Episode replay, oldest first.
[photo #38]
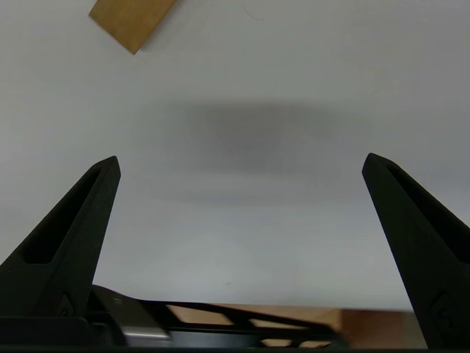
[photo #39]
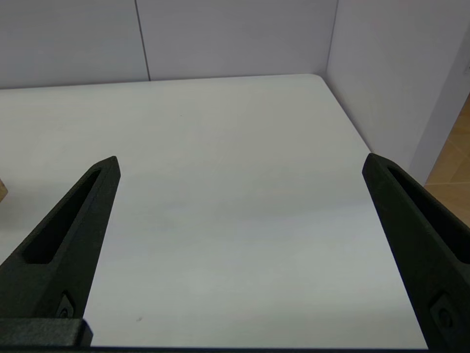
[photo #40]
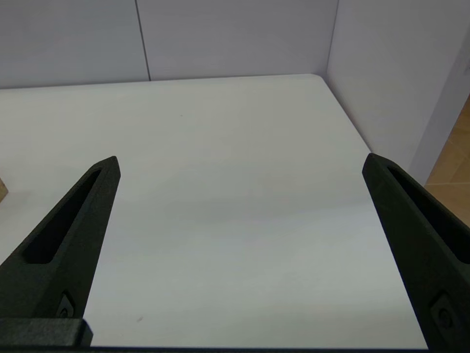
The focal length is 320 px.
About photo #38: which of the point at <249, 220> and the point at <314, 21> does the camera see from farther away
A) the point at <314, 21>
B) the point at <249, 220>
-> B
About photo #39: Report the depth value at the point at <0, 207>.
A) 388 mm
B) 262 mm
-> A
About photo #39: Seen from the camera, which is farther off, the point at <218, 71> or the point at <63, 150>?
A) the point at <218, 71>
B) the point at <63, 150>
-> A
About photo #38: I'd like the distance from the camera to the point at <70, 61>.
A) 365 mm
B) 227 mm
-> B
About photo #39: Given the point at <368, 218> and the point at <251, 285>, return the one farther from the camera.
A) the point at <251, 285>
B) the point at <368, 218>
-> B
